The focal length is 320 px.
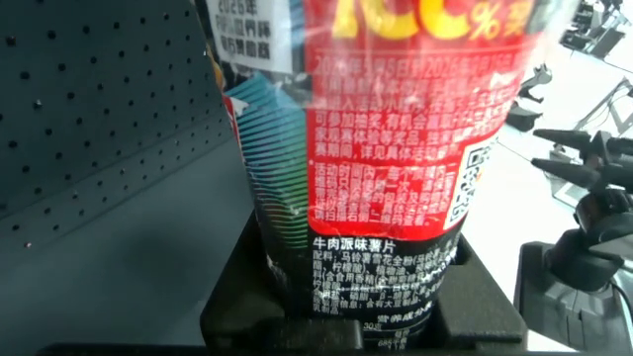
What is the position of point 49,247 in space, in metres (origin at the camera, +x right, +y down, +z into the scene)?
(-0.250, 0.062, 0.302)

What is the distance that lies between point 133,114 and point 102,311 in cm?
18.0

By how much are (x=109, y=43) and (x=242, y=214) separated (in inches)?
8.63

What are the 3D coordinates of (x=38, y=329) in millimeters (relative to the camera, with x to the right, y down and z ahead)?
(-218, 116, 253)

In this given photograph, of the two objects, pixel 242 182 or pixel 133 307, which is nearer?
pixel 133 307

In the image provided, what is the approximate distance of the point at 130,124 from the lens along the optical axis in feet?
1.046

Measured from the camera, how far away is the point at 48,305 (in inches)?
10.53

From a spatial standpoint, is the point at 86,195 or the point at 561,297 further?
the point at 561,297

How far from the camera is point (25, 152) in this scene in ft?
0.818

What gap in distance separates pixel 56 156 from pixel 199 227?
0.146m

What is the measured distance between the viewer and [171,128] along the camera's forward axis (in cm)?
36.8

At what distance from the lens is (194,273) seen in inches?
12.71

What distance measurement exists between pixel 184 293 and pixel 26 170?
0.533ft

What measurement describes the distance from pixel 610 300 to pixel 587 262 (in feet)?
0.253

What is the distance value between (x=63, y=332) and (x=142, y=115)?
0.200 m

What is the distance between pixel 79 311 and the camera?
270 millimetres

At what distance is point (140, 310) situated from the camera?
0.283 m

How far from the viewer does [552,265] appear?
50.6 cm

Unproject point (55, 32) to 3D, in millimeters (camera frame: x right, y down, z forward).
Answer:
(-185, -105, 229)

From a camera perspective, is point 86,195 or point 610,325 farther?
point 610,325

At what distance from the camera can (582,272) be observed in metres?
0.467
